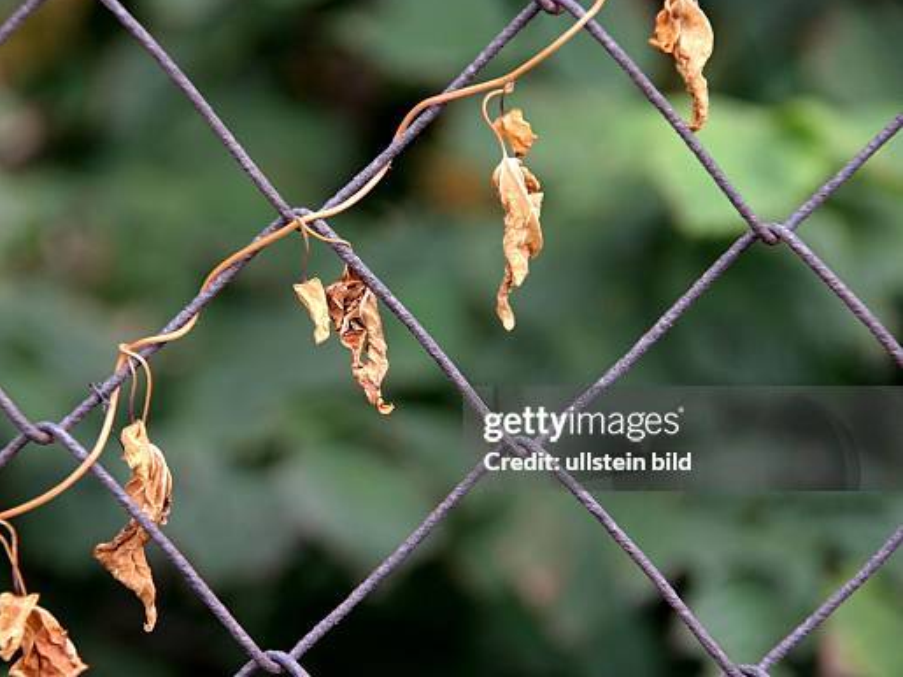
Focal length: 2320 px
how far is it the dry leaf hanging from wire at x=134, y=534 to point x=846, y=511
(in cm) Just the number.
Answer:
23.8
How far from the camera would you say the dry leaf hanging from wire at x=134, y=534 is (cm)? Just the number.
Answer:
40.7
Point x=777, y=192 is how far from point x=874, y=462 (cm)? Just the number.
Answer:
17.1
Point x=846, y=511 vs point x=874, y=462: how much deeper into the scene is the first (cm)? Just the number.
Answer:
13.6
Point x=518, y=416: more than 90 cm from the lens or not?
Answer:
Nope
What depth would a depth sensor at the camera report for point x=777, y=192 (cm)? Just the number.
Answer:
60.6
